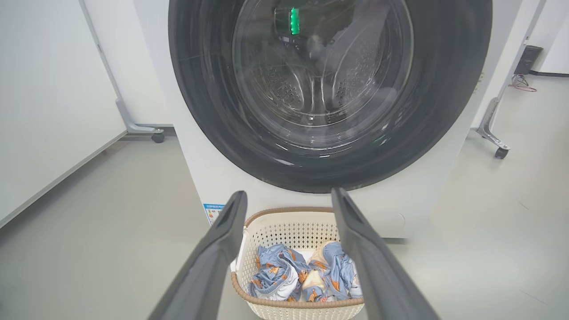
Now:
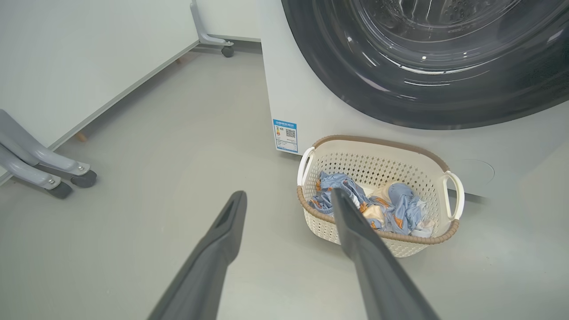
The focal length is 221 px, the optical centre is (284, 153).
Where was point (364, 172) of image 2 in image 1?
[300, 238]
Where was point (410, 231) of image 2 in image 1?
[348, 290]
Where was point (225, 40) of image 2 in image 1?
[154, 128]
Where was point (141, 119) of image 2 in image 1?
[57, 224]
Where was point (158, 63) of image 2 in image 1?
[80, 160]
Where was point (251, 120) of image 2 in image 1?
[185, 204]
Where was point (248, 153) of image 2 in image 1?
[184, 242]
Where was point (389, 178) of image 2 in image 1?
[323, 238]
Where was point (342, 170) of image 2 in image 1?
[279, 239]
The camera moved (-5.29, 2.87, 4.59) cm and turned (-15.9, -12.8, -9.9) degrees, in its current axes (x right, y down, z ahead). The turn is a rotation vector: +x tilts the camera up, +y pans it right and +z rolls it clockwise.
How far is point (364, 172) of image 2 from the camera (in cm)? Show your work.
In image 1: (300, 238)
Lens distortion: small
Corrected for the turn = (300, 238) rotated by (15.9, 12.8, 9.9) degrees = (339, 180)
Disparity in x = 339 − 364 = -25 px
Pixels from centre = 339 − 284 = 55 px
Depth = (focal length × move right − pixels from centre × move ahead) / disparity = (221 × (-5.29) − 55 × 4.59) / (-25) = (-1169.09 − 252.45) / (-25) = -1421.54 / (-25) = 56.9 cm
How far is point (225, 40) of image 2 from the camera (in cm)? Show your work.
In image 1: (154, 128)
Lens distortion: small
Corrected for the turn = (154, 128) rotated by (15.9, 12.8, 9.9) degrees = (217, 50)
Disparity in y = 50 − 40 = 10 px
Pixels from centre = 50 − 153 = -103 px
Depth = (focal length × move down − pixels from centre × move ahead) / disparity = (221 × 2.87 − (-103) × 4.59) / 10 = (634.27 − (-472.77)) / 10 = 1107.04 / 10 = 110.7 cm
